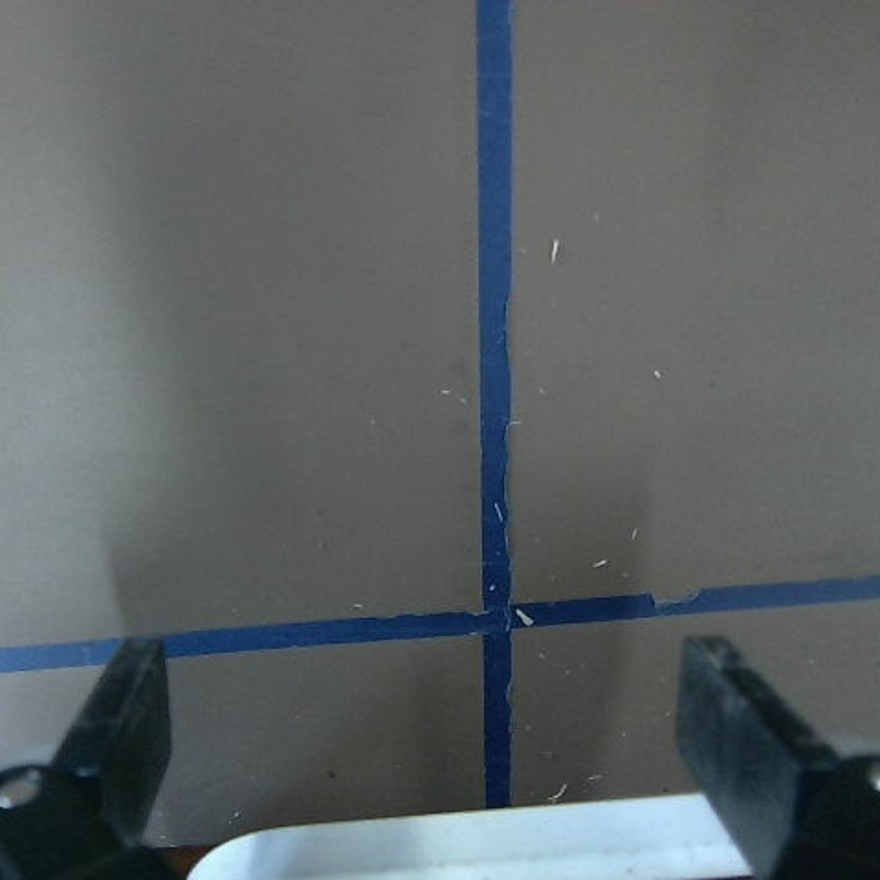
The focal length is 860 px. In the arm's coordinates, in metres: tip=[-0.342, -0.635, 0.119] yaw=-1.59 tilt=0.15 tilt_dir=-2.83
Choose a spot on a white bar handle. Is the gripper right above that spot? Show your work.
White bar handle: at (494, 846)
Where the gripper would land: (386, 431)
Offset right in the picture ~ 0.009 m
Offset up in the picture ~ -0.025 m
Picture right, in the arm's axes = (cos(yaw), sin(yaw)) = (cos(-1.59), sin(-1.59)) = (-0.019, -1.000)
Picture up, in the arm's axes = (-sin(yaw), cos(yaw)) = (1.000, -0.019)
Move = offset right * picture right + offset up * picture up = 0.009 * (-0.019, -1.000) + (-0.025) * (1.000, -0.019) = (-0.025, -0.009) m
Goal = tip + move = (-0.342, -0.635) + (-0.025, -0.009) = (-0.367, -0.644) m
Distance to move = sqrt((-0.025)**2 + (-0.009)**2) = 0.027 m
Lined up (within 0.02 m)? 0.027 >= 0.02, so no
